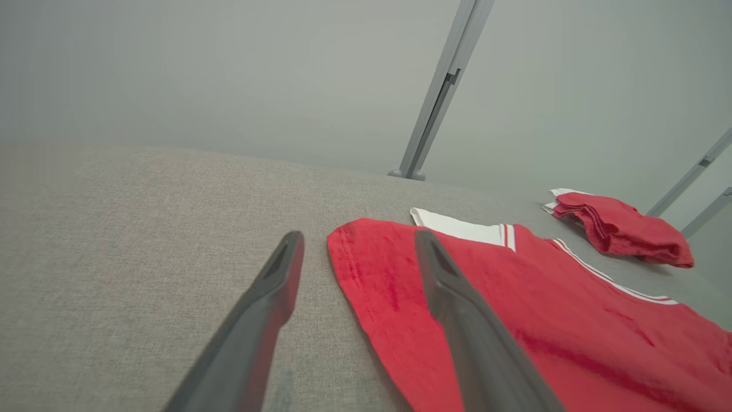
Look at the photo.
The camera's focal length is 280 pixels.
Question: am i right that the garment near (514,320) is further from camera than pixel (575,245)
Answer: No.

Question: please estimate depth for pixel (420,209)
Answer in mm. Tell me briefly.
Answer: From where the picture was taken, pixel (420,209) is about 346 mm away.

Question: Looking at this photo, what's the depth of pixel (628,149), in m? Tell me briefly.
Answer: Pixel (628,149) sits 0.856 m from the camera.

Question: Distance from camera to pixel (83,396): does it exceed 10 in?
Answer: No.

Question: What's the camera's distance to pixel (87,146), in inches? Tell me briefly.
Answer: Measured from the camera, pixel (87,146) is 12.6 in away.

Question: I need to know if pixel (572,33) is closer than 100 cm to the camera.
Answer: Yes.

